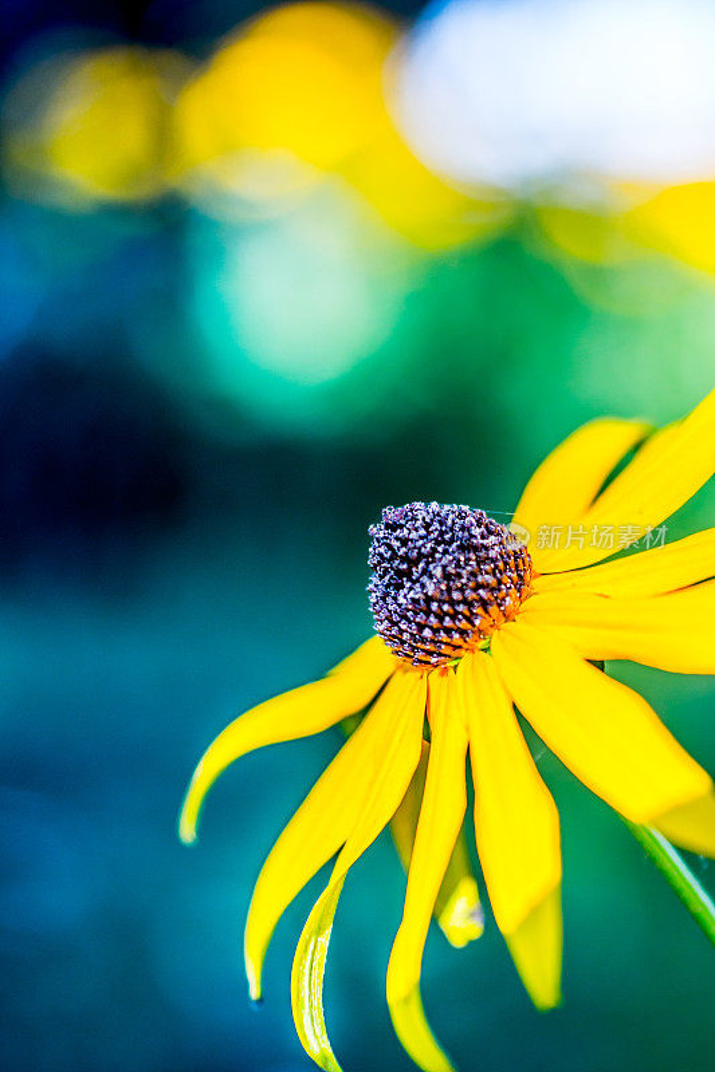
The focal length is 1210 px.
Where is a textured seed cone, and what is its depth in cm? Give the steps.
Pixel: (443, 579)
Edges: (376, 629), (509, 531)
Span in pixels = sqrt((509 - 376)**2 + (629 - 531)**2) = 165 px
Physical span ~ 1.6 cm
Distance from the camera = focal length * physical span / span in pixels = 1210 * 1.6 / 165 = 11.7 cm
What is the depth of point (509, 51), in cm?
15.2
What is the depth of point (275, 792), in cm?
15.6
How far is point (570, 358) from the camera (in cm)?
15.4
